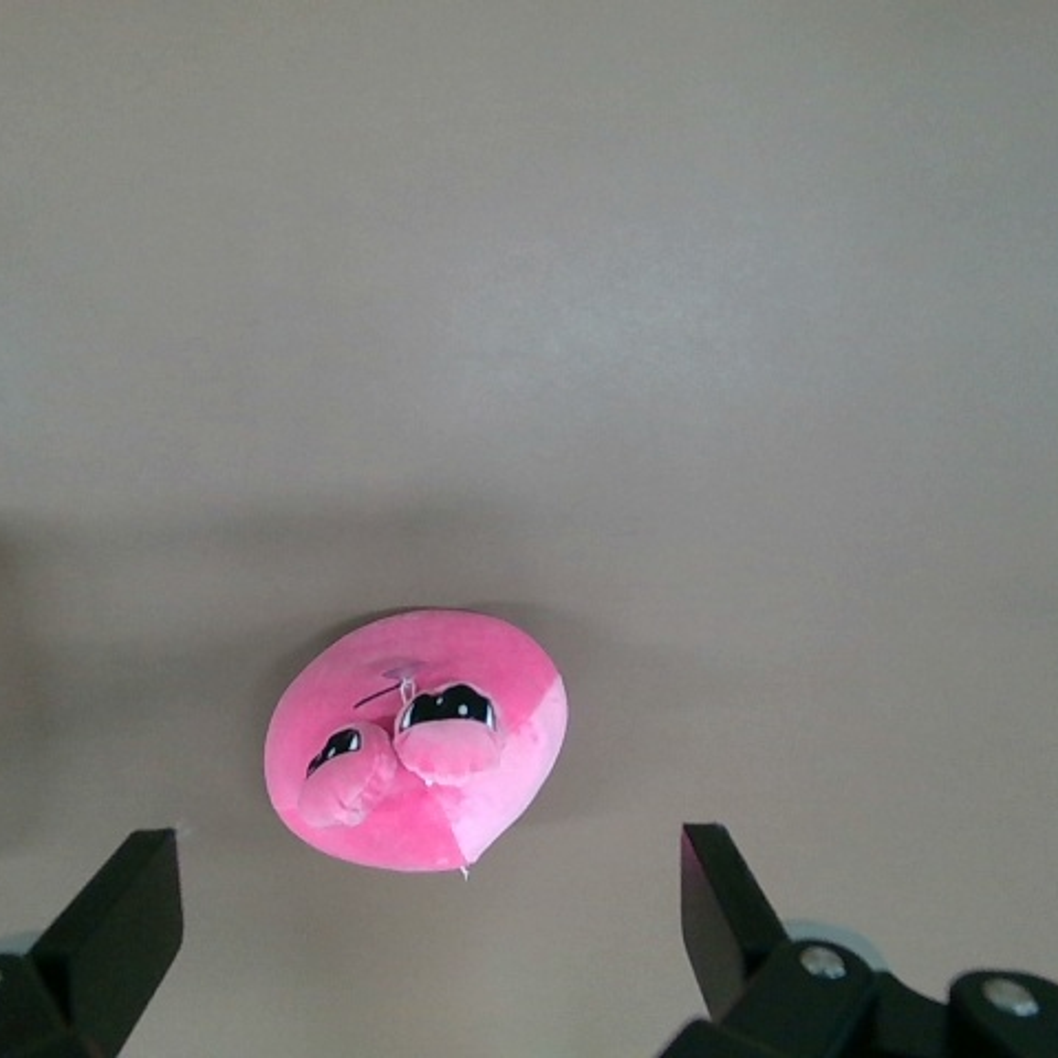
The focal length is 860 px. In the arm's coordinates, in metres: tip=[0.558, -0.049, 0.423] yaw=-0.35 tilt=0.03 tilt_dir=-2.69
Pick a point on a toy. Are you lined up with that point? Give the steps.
Toy: at (417, 737)
Spot straight below the gripper: (477, 536)
Offset right in the image ≈ -0.027 m
Offset up in the image ≈ -0.077 m
Image right, in the arm's axes = (cos(yaw), sin(yaw)) = (cos(-0.35), sin(-0.35)) = (0.939, -0.343)
Image up, in the arm's axes = (-sin(yaw), cos(yaw)) = (0.343, 0.939)
Move = offset right × image right + offset up × image up = -0.027 × (0.939, -0.343) + (-0.077) × (0.343, 0.939) = (-0.052, -0.063) m
New position = tip + move = (0.558, -0.049) + (-0.052, -0.063) = (0.506, -0.112) m
Length of the move = √((-0.052)² + (-0.063)²) = 0.082 m
Lined up (within 0.02 m)? 0.082 ≥ 0.02, so no
